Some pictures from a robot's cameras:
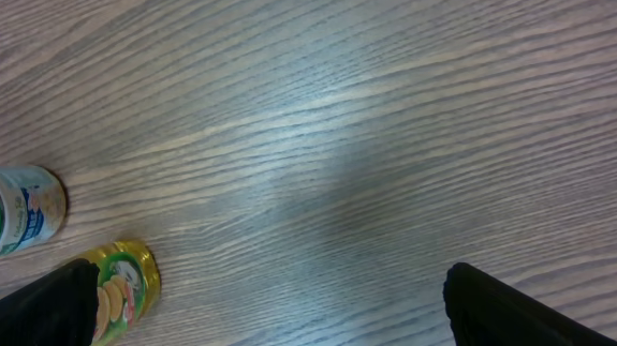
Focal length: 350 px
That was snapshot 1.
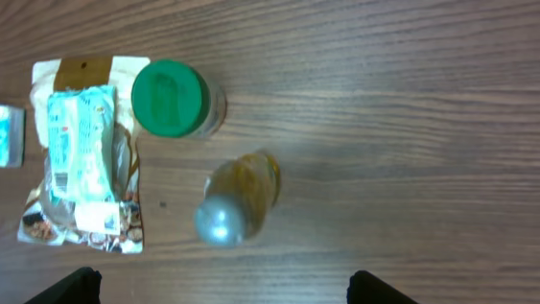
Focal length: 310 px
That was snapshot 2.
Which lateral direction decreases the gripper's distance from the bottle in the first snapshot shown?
left

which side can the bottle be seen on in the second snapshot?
left

